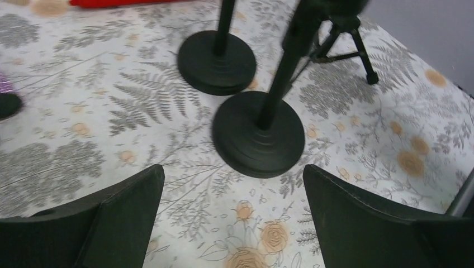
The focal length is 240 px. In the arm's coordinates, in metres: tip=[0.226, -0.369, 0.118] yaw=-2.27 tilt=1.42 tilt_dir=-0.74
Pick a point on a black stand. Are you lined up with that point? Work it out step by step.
Black stand: pixel (216, 57)
Where the gripper would land, going straight down: (212, 209)
Offset right in the picture ≈ -0.008 m
Offset up in the picture ≈ 0.190 m
Picture right, in the arm's axes = (cos(yaw), sin(yaw)) = (cos(-2.27), sin(-2.27)) = (-0.644, -0.765)
Picture up, in the arm's axes = (-sin(yaw), cos(yaw)) = (0.765, -0.644)
Move = offset right · picture right + offset up · picture up = -0.008 · (-0.644, -0.765) + 0.190 · (0.765, -0.644) = (0.151, -0.116) m
New position = tip + move = (0.226, -0.369) + (0.151, -0.116) = (0.377, -0.485) m
Length of the move = √(0.151² + (-0.116)²) = 0.190 m
Lined up (within 0.02 m)? 0.190 ≥ 0.02, so no
